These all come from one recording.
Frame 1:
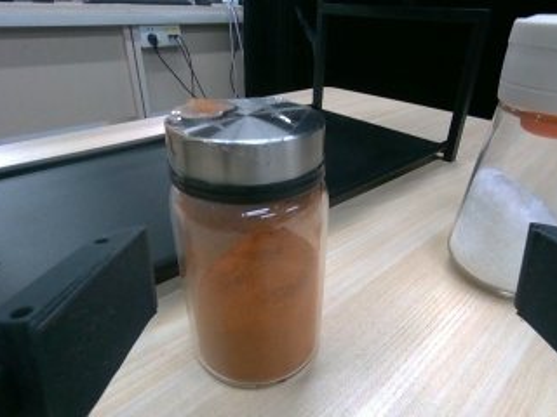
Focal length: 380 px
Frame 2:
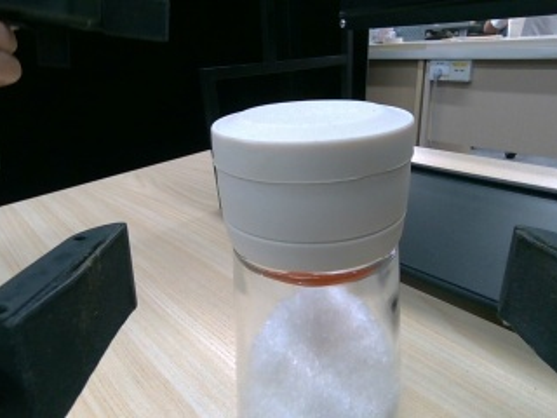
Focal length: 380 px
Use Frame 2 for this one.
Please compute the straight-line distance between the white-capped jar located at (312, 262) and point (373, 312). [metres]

around 0.029 m

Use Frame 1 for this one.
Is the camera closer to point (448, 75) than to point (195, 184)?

no

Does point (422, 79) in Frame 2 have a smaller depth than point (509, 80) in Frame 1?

no

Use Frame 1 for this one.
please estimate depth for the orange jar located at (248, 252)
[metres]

around 0.125 m

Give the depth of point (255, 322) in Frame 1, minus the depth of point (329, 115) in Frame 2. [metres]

0.031 m

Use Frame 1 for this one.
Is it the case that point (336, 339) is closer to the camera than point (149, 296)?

no

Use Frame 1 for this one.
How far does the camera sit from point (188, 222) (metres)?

around 0.127 m

